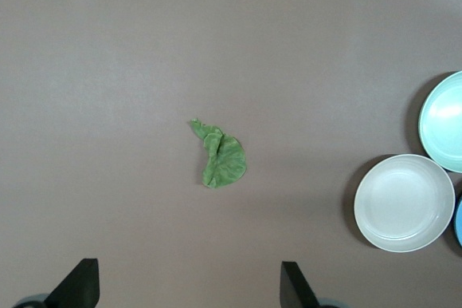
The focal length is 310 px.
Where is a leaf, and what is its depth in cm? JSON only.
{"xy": [225, 167], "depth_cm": 61.5}
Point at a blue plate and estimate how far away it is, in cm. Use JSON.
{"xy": [441, 110], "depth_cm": 59.5}
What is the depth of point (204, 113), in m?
0.61
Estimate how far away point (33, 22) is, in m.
0.59
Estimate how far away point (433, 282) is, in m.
0.64
